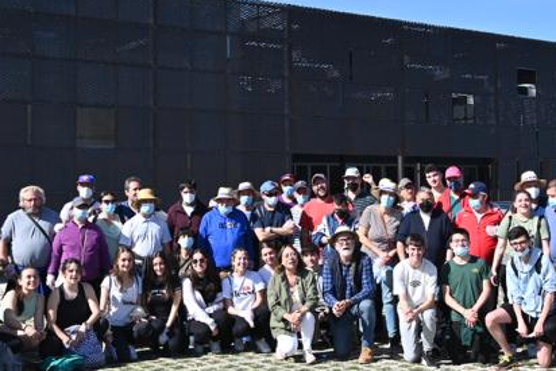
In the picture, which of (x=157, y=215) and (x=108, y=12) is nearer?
(x=157, y=215)

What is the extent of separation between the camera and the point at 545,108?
118 ft

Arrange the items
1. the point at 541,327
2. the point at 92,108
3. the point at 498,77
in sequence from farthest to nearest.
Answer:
the point at 498,77, the point at 92,108, the point at 541,327

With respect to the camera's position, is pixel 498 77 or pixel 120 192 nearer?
pixel 120 192

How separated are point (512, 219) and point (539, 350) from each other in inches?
52.3

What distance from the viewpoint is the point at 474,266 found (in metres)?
9.21

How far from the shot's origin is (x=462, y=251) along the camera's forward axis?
30.6 feet

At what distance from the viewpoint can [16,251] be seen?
9674mm

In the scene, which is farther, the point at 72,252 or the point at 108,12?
the point at 108,12

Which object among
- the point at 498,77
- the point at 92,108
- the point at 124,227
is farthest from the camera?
the point at 498,77

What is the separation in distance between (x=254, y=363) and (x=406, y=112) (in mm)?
24237

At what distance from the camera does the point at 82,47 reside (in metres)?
26.8

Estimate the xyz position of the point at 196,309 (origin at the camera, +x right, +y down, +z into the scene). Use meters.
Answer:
(-0.86, 1.31, 9.83)

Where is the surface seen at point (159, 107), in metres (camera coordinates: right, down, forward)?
(-3.56, -2.39, 27.78)

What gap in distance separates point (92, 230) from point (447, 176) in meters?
4.31

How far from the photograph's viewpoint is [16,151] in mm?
25567

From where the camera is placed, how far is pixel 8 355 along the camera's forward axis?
8.36 m

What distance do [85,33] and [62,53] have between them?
0.93m

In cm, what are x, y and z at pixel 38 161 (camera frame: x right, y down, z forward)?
(-666, -70, 2588)

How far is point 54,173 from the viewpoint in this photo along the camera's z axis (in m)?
26.0

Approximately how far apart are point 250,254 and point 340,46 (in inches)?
861

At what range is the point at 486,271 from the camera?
364 inches

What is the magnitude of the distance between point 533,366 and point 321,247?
8.31 ft
